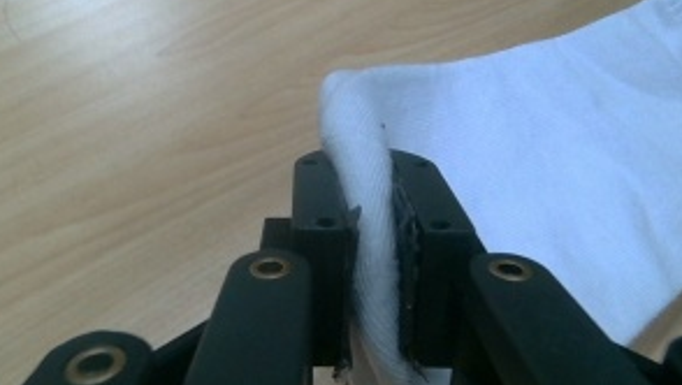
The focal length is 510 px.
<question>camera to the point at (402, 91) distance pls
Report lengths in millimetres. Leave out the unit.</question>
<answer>132</answer>
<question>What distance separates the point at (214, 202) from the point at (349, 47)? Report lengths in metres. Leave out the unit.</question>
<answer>0.104</answer>
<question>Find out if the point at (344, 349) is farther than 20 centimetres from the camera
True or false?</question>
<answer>false</answer>
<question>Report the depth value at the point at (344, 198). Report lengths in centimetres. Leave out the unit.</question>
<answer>9.8</answer>
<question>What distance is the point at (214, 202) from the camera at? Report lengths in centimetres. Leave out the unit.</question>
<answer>19.3</answer>
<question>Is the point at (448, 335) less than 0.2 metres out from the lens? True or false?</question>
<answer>true</answer>
